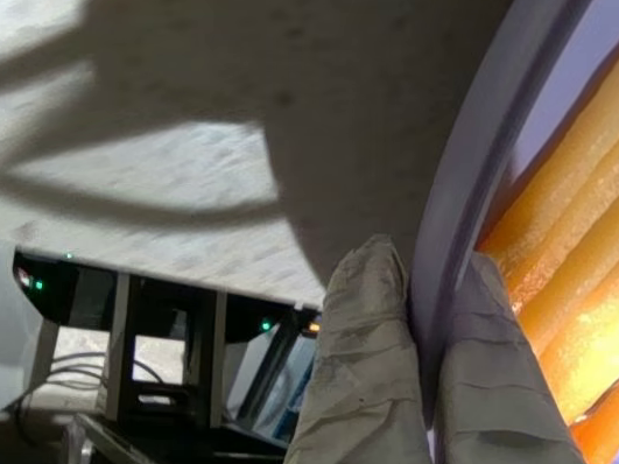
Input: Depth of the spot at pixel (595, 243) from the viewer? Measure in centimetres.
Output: 14.8 centimetres
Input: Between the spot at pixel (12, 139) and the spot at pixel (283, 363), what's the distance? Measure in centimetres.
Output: 76.3 centimetres
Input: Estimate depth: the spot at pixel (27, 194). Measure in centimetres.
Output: 15.4 centimetres
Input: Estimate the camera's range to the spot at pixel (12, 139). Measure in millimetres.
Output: 148 millimetres
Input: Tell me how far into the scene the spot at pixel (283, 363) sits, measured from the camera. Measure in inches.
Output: 35.1 inches
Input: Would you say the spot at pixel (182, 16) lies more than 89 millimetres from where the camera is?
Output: yes
